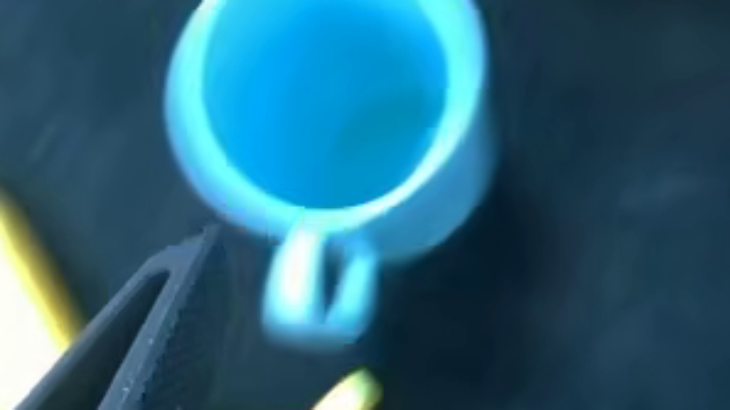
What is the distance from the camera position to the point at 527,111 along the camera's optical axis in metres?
0.29

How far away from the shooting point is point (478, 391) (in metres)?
0.27

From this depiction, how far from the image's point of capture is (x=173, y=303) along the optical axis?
10.8cm

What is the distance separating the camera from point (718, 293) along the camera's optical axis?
0.26 meters

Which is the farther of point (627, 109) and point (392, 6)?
point (627, 109)

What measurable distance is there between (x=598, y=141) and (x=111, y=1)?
0.20 meters

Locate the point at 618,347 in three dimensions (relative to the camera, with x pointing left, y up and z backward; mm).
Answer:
(-88, -49, -265)

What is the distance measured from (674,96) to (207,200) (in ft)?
0.58

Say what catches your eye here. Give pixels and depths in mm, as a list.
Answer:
- banana [8, 308]: 297 mm
- cup [325, 84]: 280 mm

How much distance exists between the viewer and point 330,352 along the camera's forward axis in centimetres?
28.8

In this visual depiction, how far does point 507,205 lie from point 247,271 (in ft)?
0.33

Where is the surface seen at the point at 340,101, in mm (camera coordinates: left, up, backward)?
(8, 36, -293)

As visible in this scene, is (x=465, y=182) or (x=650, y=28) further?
(x=650, y=28)

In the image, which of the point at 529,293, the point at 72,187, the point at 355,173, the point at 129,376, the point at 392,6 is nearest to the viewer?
the point at 129,376

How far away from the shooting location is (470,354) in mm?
277

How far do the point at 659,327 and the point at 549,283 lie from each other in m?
0.04

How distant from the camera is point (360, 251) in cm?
22.0

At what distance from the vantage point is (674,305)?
263 mm
